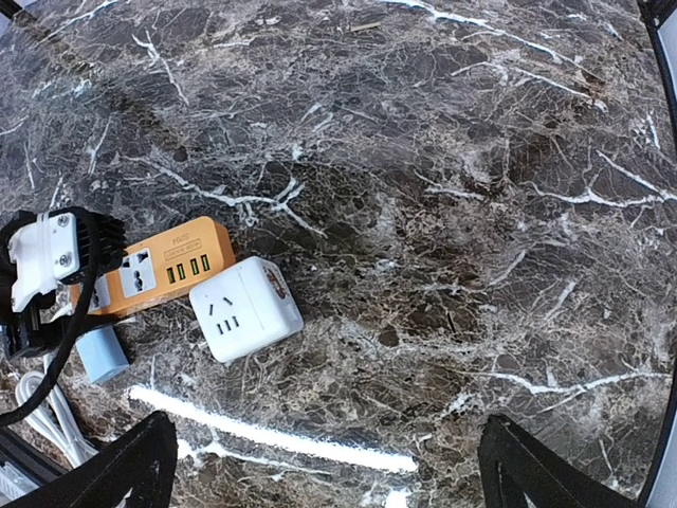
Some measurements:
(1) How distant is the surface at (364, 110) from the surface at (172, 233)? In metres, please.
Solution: 0.191 m.
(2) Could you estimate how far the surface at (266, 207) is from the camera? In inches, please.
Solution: 11.7 in.
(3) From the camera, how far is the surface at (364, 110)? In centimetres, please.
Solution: 29.8 cm.
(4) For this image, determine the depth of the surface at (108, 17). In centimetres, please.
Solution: 37.4 cm.
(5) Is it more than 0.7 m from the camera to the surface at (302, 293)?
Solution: No.
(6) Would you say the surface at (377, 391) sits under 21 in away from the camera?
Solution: Yes.
